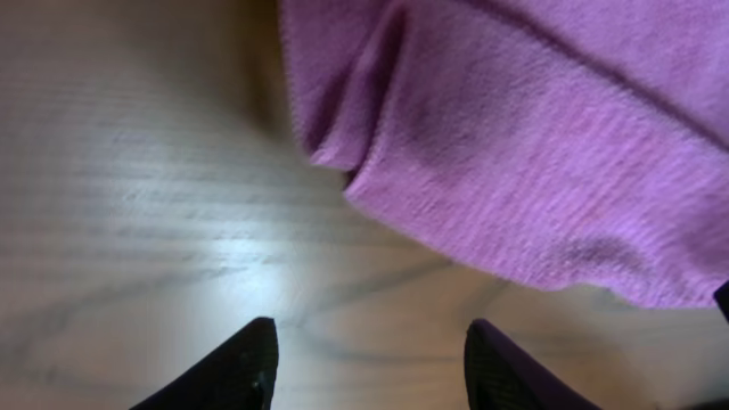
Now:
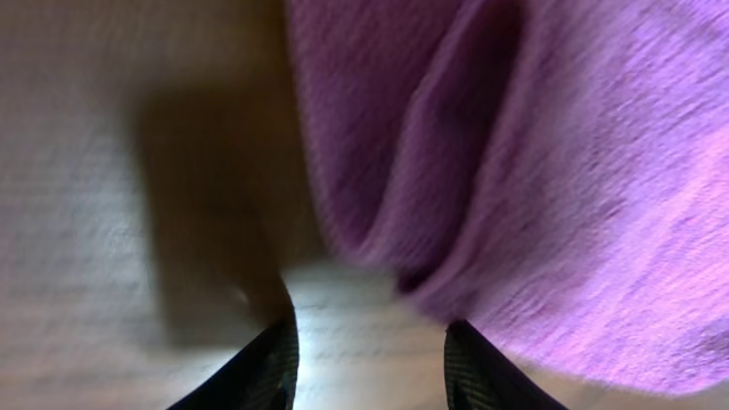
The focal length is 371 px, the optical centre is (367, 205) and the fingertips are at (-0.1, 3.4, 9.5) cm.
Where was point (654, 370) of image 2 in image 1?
[529, 268]
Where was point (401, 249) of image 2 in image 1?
[343, 152]
